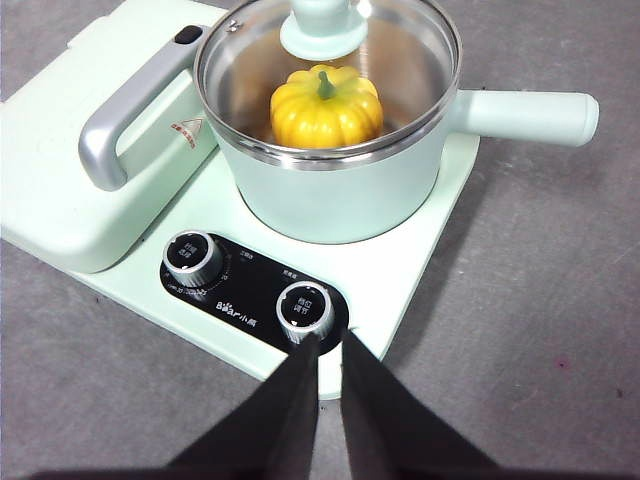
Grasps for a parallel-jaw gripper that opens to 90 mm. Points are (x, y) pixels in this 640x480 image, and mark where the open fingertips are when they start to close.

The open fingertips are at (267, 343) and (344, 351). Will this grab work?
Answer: No

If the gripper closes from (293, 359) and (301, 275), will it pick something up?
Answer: Yes

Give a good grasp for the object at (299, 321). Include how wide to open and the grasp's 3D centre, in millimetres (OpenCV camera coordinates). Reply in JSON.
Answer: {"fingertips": [[252, 327], [357, 292]], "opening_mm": 68, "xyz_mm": [-14, 44, 277]}

